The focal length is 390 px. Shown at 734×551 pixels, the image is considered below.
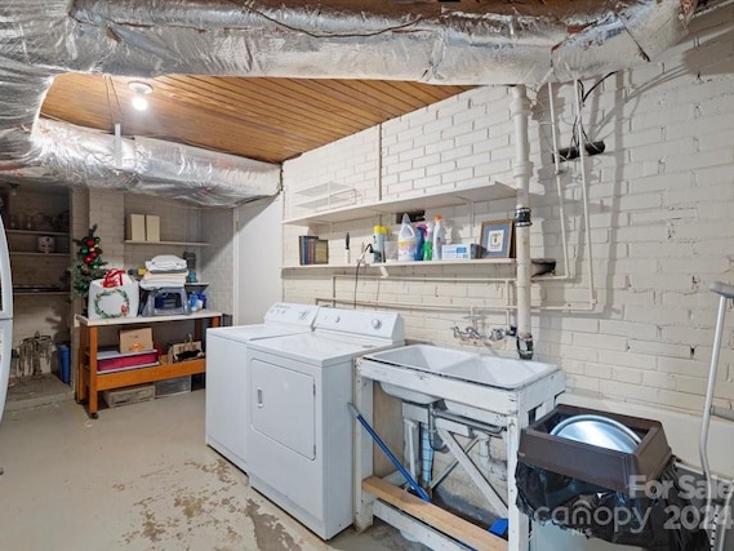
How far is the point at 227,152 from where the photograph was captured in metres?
3.65

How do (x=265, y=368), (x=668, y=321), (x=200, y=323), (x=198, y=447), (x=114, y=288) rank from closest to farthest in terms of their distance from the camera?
1. (x=668, y=321)
2. (x=265, y=368)
3. (x=198, y=447)
4. (x=114, y=288)
5. (x=200, y=323)

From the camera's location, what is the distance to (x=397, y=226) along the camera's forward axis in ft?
9.45

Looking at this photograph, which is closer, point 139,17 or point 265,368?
point 139,17

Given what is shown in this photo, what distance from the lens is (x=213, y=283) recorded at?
4961mm

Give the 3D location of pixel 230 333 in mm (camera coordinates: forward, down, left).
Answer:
(2911, 443, 1049)

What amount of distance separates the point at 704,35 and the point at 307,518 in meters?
2.98

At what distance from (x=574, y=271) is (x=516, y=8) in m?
1.25

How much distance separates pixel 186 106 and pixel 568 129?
240 cm

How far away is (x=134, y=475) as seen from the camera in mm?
2595

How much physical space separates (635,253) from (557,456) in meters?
1.11

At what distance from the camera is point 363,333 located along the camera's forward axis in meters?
2.67

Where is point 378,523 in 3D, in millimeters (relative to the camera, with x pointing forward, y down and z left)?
(2208, 1408, -61)

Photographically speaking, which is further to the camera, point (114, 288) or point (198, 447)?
point (114, 288)

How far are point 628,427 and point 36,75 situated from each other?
2740 mm

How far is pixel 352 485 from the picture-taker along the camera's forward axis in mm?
2168

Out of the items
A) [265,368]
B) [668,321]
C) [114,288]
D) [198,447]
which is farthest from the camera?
[114,288]

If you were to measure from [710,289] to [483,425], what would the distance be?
111 cm

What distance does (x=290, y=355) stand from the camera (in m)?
2.20

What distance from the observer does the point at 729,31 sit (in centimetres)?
168

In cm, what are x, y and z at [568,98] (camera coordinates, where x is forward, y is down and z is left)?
(209, -93, -105)

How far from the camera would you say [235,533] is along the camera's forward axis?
2.07 metres

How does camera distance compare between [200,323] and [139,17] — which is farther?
[200,323]
